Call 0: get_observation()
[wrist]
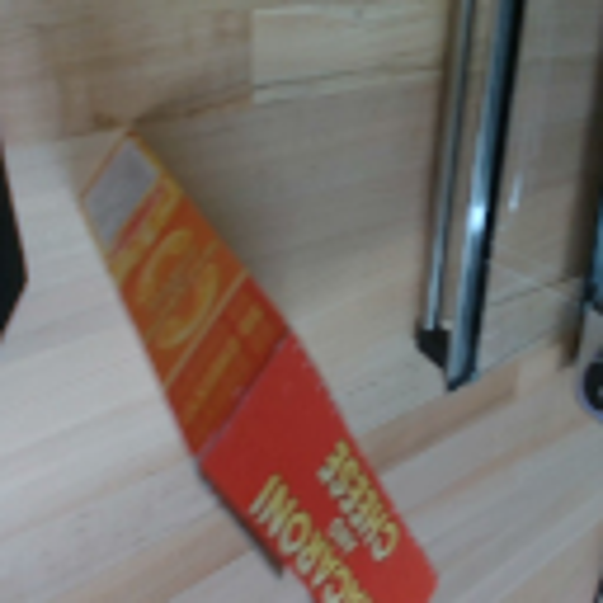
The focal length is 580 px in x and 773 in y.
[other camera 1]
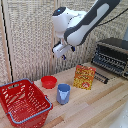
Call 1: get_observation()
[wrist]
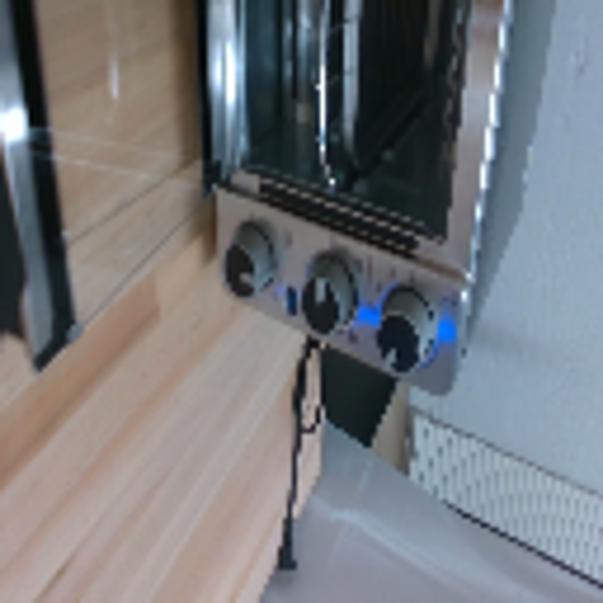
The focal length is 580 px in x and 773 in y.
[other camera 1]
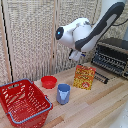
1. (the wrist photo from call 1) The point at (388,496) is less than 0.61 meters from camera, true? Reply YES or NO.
NO
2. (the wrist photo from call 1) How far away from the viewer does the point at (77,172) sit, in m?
about 0.350 meters
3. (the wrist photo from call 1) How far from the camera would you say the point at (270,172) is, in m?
about 0.442 meters
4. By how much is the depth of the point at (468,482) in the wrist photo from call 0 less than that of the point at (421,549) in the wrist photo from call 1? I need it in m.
0.313 meters
